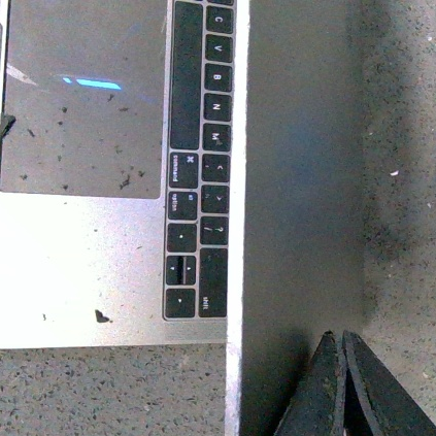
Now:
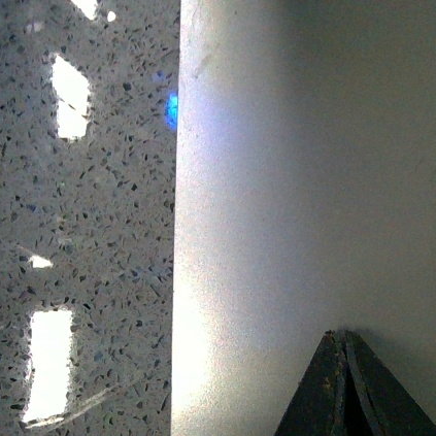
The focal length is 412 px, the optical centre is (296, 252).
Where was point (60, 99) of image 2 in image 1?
out of view
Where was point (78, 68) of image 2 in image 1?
out of view
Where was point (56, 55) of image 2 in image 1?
out of view
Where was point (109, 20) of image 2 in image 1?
out of view
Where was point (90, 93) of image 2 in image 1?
out of view
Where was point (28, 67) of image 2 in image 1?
out of view
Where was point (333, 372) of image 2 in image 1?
on the gripper
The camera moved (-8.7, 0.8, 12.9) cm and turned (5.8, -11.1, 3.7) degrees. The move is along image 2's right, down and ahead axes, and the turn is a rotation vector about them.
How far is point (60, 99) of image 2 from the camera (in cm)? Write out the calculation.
In image 1: out of view, so can't triangulate
Estimated depth ≈ 13.2 cm
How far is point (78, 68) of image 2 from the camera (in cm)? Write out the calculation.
In image 1: out of view, so can't triangulate
Estimated depth ≈ 13.4 cm
